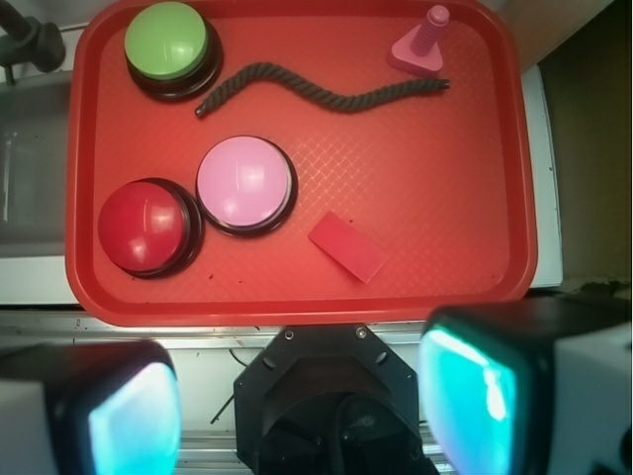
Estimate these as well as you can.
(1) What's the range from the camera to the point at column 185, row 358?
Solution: 28.6 centimetres.
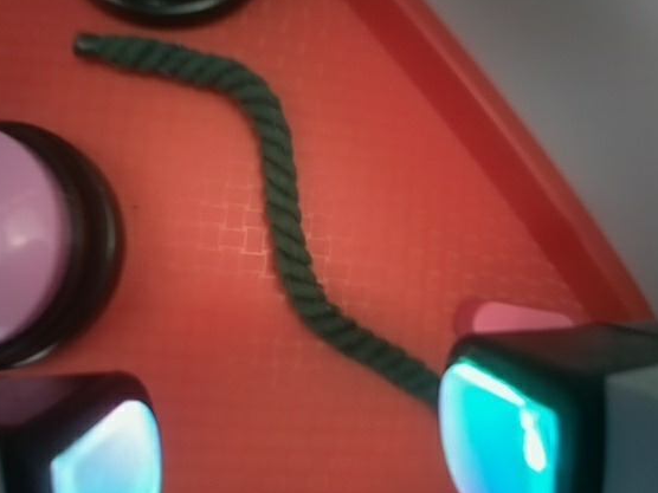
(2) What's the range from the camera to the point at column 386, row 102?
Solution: 16.5 centimetres.
